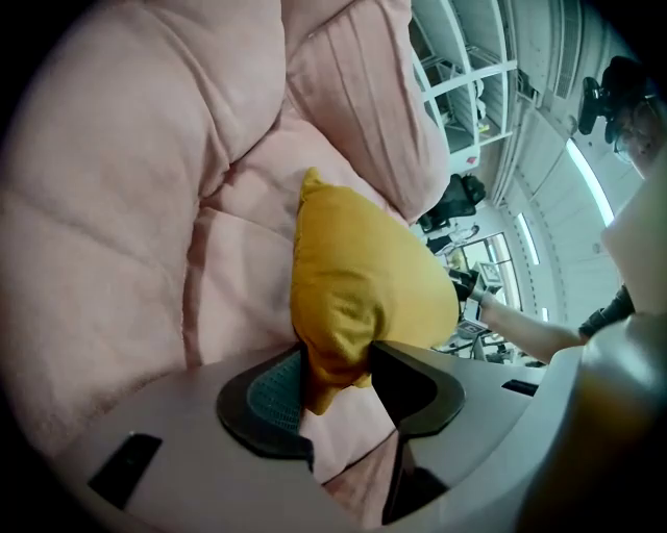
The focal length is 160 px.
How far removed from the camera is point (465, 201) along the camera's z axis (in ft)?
4.809

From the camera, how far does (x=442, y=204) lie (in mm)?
1575

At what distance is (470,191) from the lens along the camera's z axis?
1412 mm
